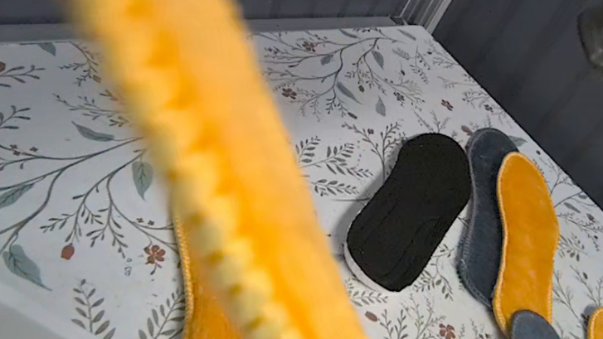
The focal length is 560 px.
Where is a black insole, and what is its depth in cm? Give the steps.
Location: (410, 212)
Edge pixels: (378, 189), (446, 232)
Apparent size = √((446 − 378)² + (232 − 189)²) = 80 px
Physical size ≈ 6.9 cm
Distance = focal length × physical size ÷ apparent size = 560 × 6.9 ÷ 80 = 48.3 cm
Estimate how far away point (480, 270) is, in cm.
47.9
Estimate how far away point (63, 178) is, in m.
0.350
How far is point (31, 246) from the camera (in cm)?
31.1
